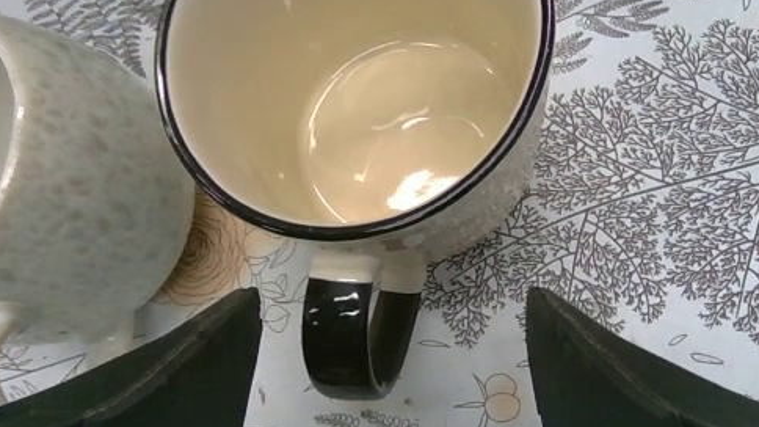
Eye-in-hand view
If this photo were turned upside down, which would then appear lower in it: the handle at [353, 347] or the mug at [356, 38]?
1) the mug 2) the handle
1

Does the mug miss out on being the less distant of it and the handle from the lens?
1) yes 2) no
1

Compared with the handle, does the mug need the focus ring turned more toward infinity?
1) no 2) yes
2

